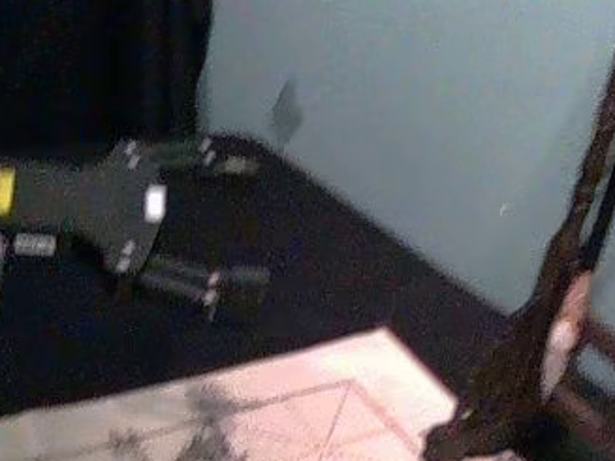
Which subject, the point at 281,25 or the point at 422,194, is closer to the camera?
the point at 422,194

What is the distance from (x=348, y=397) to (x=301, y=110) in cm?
41.0

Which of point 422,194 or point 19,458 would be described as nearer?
point 19,458

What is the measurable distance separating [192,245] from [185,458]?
0.254 meters

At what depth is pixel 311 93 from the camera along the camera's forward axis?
77.1cm

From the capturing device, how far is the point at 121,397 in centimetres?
43.4

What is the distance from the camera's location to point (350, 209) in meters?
0.712

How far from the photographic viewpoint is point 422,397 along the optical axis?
0.459m

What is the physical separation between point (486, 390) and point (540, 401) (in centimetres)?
3.0

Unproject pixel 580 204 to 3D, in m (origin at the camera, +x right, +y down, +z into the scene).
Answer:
(0.130, -0.012, 0.354)

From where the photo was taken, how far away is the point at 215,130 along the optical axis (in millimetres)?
976

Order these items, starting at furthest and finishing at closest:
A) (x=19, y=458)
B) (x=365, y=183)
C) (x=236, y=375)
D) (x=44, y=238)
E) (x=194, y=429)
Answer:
(x=365, y=183) > (x=236, y=375) > (x=194, y=429) > (x=19, y=458) > (x=44, y=238)

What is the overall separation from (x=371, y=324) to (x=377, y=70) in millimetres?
253

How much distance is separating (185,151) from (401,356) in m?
0.205

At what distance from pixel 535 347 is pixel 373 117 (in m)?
0.351

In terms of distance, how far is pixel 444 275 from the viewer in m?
0.608

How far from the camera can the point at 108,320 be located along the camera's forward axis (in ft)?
1.657

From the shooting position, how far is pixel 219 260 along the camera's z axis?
60.0 cm

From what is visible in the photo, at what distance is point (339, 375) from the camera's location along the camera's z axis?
1.551 ft

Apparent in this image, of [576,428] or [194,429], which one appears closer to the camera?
[576,428]

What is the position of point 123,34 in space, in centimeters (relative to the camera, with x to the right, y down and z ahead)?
(-22.5, -23.8, 93.7)

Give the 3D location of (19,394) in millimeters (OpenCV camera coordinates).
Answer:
(-169, 96, 428)

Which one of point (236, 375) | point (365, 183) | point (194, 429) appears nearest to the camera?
point (194, 429)
